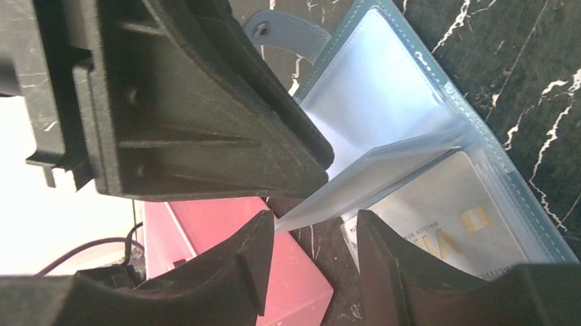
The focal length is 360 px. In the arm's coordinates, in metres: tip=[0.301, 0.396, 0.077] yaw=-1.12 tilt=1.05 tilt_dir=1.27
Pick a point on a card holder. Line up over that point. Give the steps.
Card holder: at (380, 99)
Where the gripper would land: (372, 193)
Gap right in the image ≈ -0.003 m
Gap up in the image ≈ 0.045 m
Image right, in the arm's axes = (cos(yaw), sin(yaw)) = (cos(-1.12), sin(-1.12)) = (0.436, -0.900)
Image up, in the arm's axes = (-sin(yaw), cos(yaw)) = (0.900, 0.436)
Move = gap right × image right + gap up × image up = -0.003 × (0.436, -0.900) + 0.045 × (0.900, 0.436) = (0.039, 0.022) m
Target = tip + move = (0.301, 0.396) + (0.039, 0.022) = (0.340, 0.418) m
Length of the move = √(0.039² + 0.022²) = 0.045 m
Lined up to begin with (within 0.02 m)? 0.045 ≥ 0.02, so no
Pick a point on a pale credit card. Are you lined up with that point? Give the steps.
Pale credit card: at (440, 212)
Where the gripper would land: (372, 193)
Gap right in the image ≈ 0.028 m
Gap up in the image ≈ -0.006 m
Image right, in the arm's axes = (cos(yaw), sin(yaw)) = (cos(-1.12), sin(-1.12)) = (0.436, -0.900)
Image up, in the arm's axes = (-sin(yaw), cos(yaw)) = (0.900, 0.436)
Move = gap right × image right + gap up × image up = 0.028 × (0.436, -0.900) + (-0.006) × (0.900, 0.436) = (0.007, -0.028) m
Target = tip + move = (0.301, 0.396) + (0.007, -0.028) = (0.308, 0.368) m
Length of the move = √(0.007² + (-0.028)²) = 0.029 m
Lined up (within 0.02 m)? 0.029 ≥ 0.02, so no
